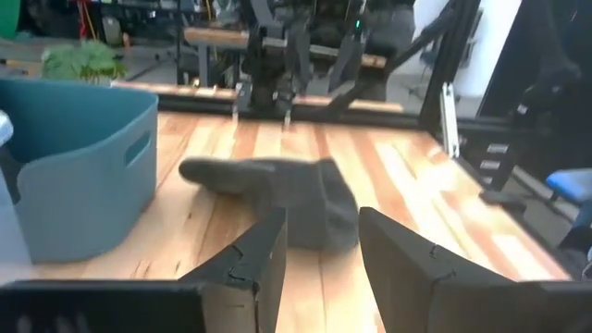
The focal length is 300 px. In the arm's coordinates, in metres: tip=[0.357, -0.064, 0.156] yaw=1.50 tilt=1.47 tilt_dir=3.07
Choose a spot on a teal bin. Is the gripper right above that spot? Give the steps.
Teal bin: pixel (79, 154)
Where the gripper would land: below the picture
Error right in the picture ≈ -0.177 m
Error up in the picture ≈ 0.119 m
Picture right, in the arm's axes = (cos(yaw), sin(yaw)) = (cos(1.50), sin(1.50)) = (0.071, 0.997)
Picture up, in the arm's axes = (-sin(yaw), cos(yaw)) = (-0.997, 0.071)
Move = error right * picture right + error up * picture up = -0.177 * (0.071, 0.997) + 0.119 * (-0.997, 0.071) = (-0.131, -0.168) m
Target = tip + move = (0.357, -0.064) + (-0.131, -0.168) = (0.226, -0.232) m
Length of the move = sqrt((-0.131)^2 + (-0.168)^2) = 0.213 m
Lined up (within 0.02 m)? 0.213 >= 0.02, so no
